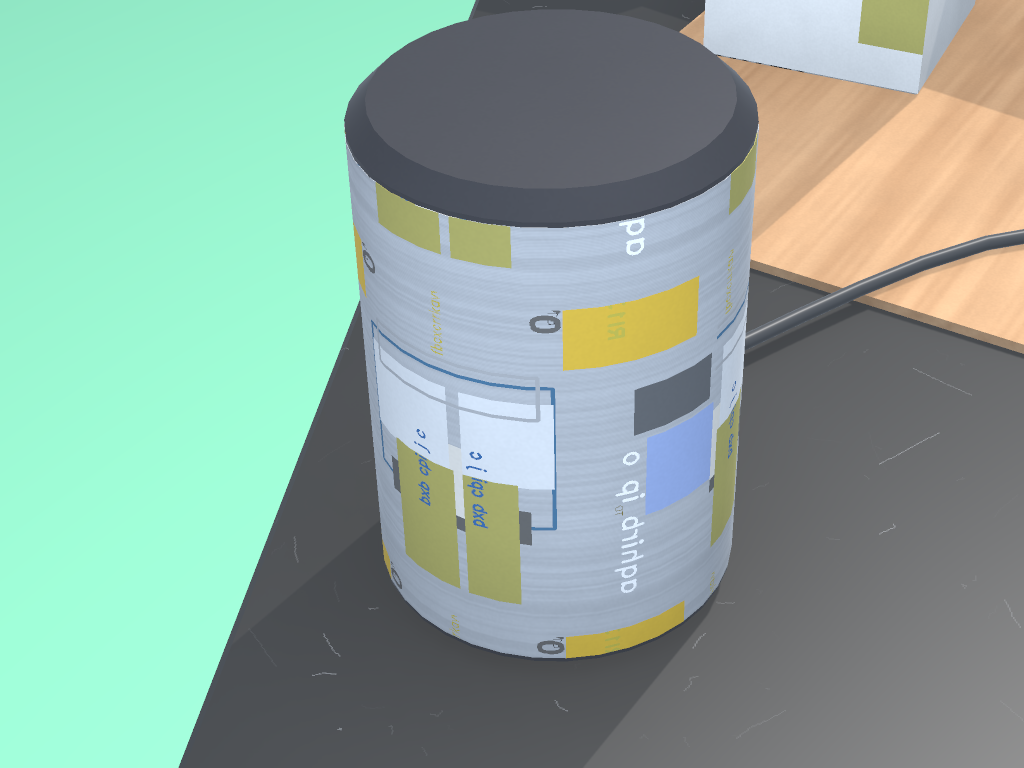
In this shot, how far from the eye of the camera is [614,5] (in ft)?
1.962

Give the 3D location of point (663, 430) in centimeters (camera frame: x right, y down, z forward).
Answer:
(2.7, 0.8, 33.0)

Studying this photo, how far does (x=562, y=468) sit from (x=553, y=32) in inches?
3.24

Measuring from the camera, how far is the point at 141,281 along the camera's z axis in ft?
5.088

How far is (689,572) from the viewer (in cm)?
35.9

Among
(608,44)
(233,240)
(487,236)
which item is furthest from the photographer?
(233,240)

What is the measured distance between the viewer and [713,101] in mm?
319

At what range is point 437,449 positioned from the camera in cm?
33.5

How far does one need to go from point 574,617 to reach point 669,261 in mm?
80

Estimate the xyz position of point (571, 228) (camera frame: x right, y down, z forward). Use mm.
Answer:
(10, -25, 298)

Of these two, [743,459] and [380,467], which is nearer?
[380,467]

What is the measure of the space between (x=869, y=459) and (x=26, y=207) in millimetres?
1356

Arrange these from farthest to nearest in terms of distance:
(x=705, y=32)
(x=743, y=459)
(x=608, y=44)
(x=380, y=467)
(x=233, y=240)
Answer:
1. (x=233, y=240)
2. (x=705, y=32)
3. (x=743, y=459)
4. (x=380, y=467)
5. (x=608, y=44)

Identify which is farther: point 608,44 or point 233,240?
point 233,240

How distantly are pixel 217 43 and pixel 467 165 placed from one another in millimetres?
1655

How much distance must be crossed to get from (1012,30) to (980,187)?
0.097 meters

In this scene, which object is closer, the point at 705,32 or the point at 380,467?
the point at 380,467

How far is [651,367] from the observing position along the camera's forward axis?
0.320 metres

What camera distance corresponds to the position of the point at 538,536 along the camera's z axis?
339 millimetres

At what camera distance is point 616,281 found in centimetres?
30.6

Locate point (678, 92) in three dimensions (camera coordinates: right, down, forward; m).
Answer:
(0.029, -0.052, 0.322)

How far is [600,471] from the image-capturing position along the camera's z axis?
0.330m

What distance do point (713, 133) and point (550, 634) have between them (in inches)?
4.13
